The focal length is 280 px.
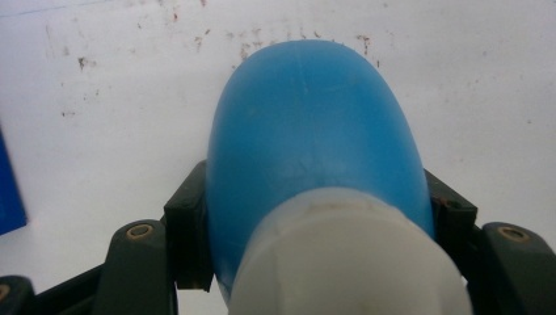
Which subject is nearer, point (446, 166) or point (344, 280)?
point (344, 280)

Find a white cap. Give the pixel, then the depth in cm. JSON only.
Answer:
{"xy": [348, 256], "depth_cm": 5.6}

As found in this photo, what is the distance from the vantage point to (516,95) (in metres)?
0.217

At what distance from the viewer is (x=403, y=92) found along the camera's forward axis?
217 mm

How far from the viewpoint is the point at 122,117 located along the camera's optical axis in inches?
8.65

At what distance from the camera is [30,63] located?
215 millimetres

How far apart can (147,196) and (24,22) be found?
0.517 feet

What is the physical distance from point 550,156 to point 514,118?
0.141 feet

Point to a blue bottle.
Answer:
(315,131)

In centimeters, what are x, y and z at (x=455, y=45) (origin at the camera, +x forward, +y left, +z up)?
(21.2, -13.5, 8.5)

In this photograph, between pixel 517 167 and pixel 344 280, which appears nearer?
pixel 344 280

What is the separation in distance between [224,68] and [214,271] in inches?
6.42

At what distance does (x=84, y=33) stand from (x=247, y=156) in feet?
0.685

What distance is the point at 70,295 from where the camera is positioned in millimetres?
71

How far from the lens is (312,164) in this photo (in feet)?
0.261

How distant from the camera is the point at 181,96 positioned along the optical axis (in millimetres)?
218

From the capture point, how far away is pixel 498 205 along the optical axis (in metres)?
0.228

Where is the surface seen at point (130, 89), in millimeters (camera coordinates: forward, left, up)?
(217, 113, 52)
